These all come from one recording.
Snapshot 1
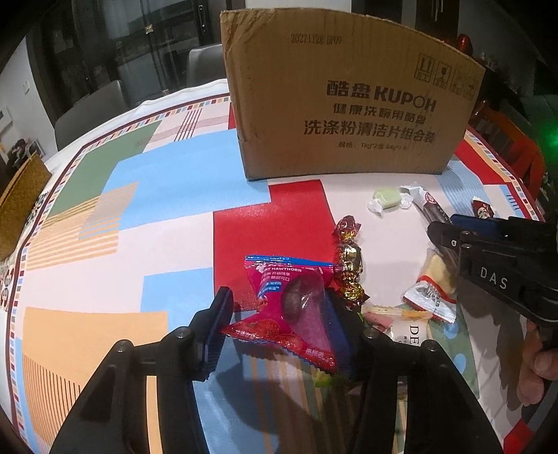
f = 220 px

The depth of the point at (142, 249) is 0.16 m.
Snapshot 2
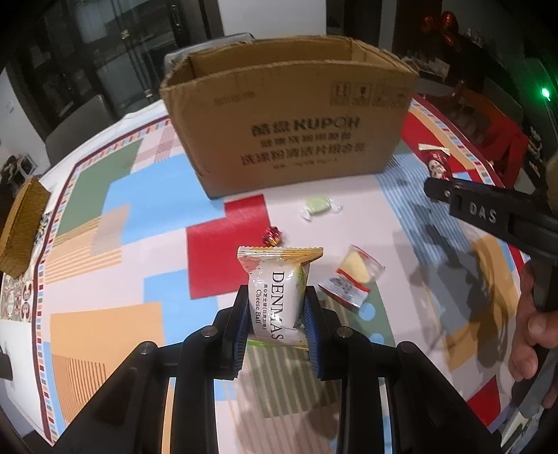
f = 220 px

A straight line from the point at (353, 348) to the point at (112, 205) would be 0.38 m long.
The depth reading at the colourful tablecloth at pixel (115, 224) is 0.26 m.
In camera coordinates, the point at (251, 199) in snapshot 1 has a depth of 0.18 m.
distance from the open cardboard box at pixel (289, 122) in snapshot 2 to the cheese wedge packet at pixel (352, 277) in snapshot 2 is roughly 0.15 m
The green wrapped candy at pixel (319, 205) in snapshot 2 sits 0.23 m from the camera.
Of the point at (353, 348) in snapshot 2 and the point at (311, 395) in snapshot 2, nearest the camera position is the point at (353, 348) in snapshot 2.
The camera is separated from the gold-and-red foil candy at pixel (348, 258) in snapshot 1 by 0.13 m.
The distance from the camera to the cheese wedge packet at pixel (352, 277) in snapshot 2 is 0.19 m.
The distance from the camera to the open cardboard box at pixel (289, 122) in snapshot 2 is 0.17 m.
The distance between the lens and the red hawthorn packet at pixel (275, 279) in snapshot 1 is 0.11 m.
